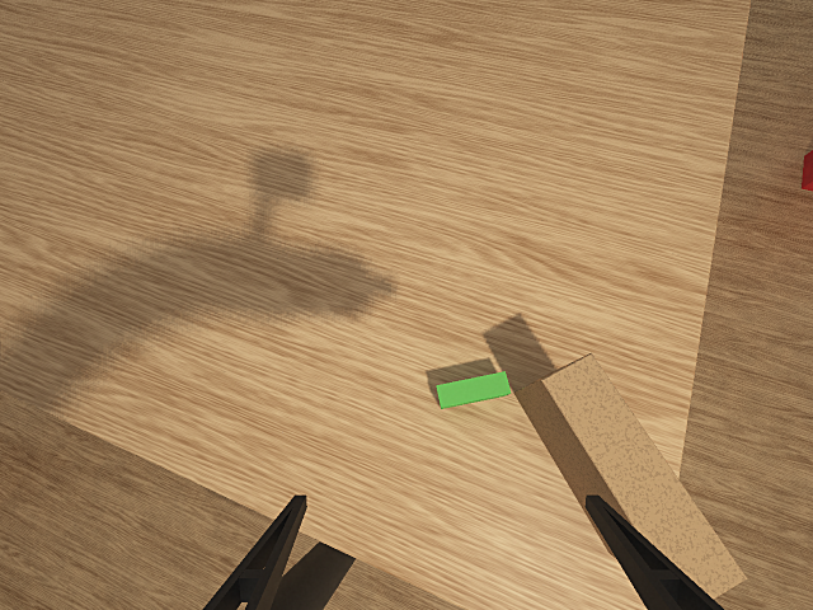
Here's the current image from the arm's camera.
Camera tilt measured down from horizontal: 71 degrees
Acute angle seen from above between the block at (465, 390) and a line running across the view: 11 degrees
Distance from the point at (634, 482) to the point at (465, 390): 15.5 centimeters
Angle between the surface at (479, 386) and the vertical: 90 degrees
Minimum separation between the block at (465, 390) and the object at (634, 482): 1.0 centimeters
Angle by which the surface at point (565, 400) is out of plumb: 89 degrees
